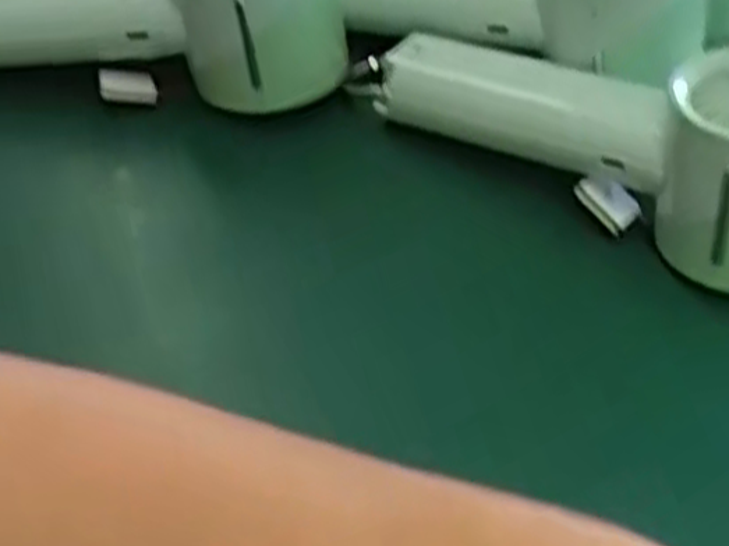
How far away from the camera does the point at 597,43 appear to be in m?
0.39

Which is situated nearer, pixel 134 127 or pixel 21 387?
pixel 21 387

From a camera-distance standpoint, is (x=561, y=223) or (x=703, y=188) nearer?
(x=703, y=188)

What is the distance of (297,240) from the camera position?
0.41 meters

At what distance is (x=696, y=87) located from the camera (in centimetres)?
35.0

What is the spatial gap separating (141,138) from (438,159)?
0.367ft

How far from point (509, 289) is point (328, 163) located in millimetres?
87

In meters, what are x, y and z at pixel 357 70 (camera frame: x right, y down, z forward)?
(-0.003, -0.081, 0.431)

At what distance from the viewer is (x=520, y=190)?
39.7cm

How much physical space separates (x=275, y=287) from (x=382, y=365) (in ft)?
0.20

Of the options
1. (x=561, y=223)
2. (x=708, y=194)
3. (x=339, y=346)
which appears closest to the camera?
(x=708, y=194)

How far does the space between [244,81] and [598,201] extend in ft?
0.44

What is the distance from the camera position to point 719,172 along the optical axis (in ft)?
1.07

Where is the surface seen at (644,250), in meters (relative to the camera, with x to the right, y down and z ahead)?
(0.100, -0.008, 0.381)

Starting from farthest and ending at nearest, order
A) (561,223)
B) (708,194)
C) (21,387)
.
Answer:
(561,223)
(708,194)
(21,387)

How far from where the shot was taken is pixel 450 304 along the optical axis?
17.05 inches

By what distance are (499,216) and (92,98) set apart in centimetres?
16.8

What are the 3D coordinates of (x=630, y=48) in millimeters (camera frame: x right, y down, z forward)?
(97, -82, 389)

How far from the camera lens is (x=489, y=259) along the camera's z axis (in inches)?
16.59

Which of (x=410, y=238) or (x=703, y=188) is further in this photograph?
(x=410, y=238)

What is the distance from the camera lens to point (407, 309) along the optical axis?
43.5 centimetres

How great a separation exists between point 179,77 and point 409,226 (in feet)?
0.34

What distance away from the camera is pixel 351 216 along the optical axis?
1.353 ft
